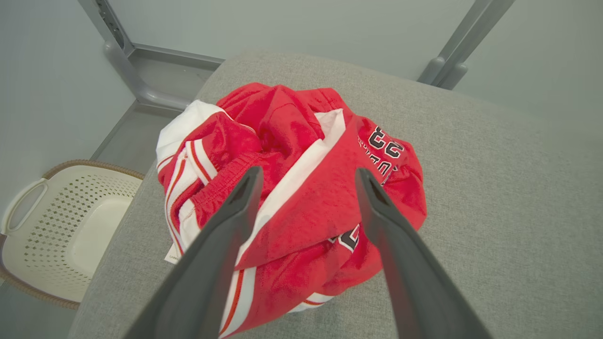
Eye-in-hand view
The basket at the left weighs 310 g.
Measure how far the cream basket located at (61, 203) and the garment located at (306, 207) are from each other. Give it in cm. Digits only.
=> 64
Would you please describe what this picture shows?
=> A crumpled red garment with white stripes and dark lettering lies on a grey surface beneath two gripper fingers, with a cream perforated basket at the left.
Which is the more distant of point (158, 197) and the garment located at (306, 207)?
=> point (158, 197)
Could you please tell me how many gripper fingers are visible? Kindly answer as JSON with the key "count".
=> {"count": 2}
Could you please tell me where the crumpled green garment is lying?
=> The crumpled garment is actually red, and it is lying on the grey surface.
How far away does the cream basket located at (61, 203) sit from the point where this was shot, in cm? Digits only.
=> 49
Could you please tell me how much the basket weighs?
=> 310 g
